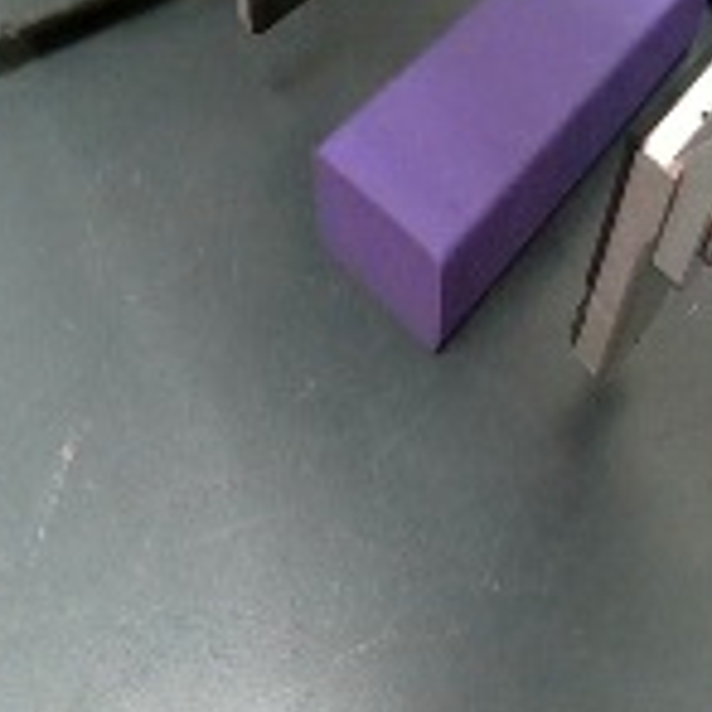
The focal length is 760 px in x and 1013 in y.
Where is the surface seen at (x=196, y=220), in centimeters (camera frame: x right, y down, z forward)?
(-3.4, -2.2, 16.2)

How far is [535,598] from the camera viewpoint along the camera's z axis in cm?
12.2

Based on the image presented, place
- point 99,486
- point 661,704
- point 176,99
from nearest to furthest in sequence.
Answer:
point 661,704 < point 99,486 < point 176,99

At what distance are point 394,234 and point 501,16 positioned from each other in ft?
0.169

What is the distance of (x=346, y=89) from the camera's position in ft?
0.592

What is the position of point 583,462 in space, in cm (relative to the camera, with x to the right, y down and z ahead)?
(4.0, 1.4, 13.3)

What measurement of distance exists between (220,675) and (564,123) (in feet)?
0.317

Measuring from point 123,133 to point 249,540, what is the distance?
86mm

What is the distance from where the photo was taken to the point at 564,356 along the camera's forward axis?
14.3 centimetres

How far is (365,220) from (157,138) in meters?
0.062

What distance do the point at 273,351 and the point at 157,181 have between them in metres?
0.046

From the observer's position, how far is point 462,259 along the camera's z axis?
0.134m

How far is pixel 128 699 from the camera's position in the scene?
118 millimetres

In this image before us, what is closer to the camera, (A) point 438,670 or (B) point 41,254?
(A) point 438,670

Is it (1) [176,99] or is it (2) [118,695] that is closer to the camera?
(2) [118,695]

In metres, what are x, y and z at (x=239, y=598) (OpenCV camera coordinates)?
(-0.019, 0.029, 0.124)

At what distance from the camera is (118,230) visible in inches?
6.37

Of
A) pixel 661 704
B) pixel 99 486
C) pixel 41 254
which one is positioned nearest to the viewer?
pixel 661 704

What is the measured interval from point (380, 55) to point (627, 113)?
2.37 inches

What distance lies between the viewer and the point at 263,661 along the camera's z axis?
0.120 meters

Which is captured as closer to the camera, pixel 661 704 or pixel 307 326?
pixel 661 704

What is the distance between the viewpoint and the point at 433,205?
0.134m

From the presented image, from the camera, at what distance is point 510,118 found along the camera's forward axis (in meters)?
0.144
